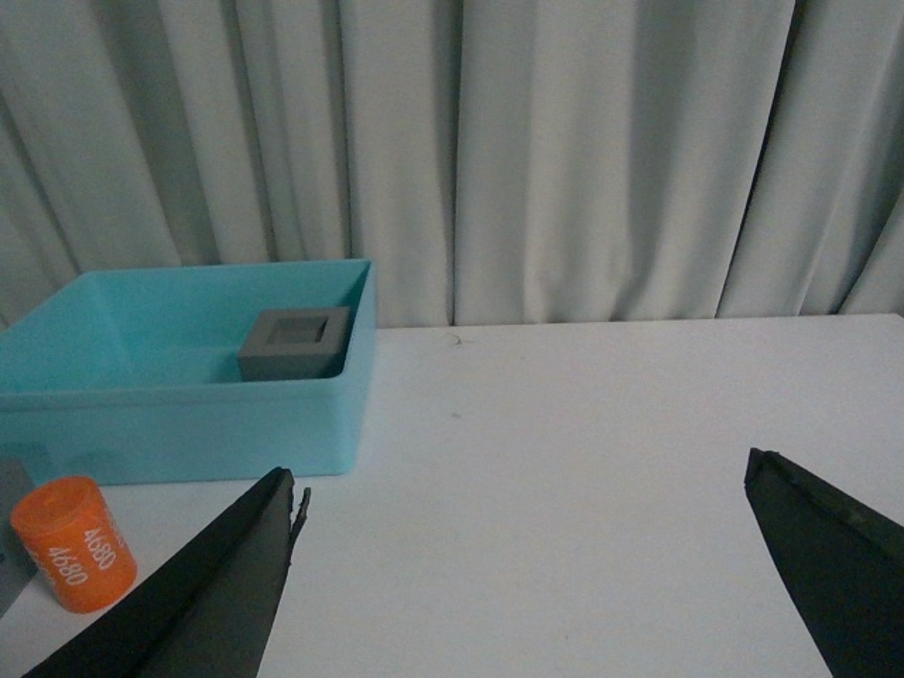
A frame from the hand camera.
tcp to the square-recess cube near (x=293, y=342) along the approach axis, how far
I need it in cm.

Looks like 36.5 cm.

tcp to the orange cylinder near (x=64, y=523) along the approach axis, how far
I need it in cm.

Looks like 16.2 cm.

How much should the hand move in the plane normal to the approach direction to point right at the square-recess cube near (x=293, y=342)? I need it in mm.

You'd move 153 mm to the left and 182 mm down.

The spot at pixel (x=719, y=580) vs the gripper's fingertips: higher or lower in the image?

The spot at pixel (x=719, y=580) is lower in the image.

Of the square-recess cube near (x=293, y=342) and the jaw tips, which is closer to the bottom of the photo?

The jaw tips are nearer the bottom of the photo than the square-recess cube near (x=293, y=342).

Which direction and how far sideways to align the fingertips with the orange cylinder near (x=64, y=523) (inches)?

Estimate: 9.6 in to the left.

